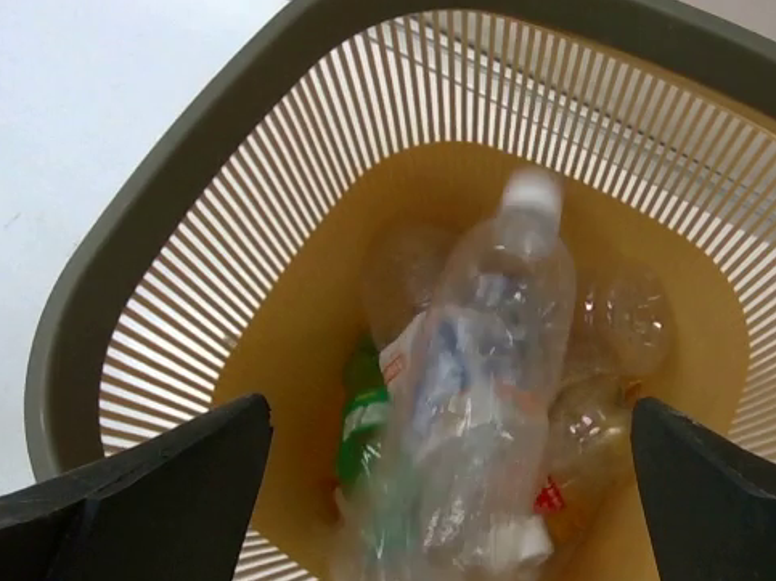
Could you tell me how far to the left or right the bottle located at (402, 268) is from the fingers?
About 3.4 centimetres to the left.
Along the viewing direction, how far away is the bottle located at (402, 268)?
Somewhere near 35.1 centimetres.
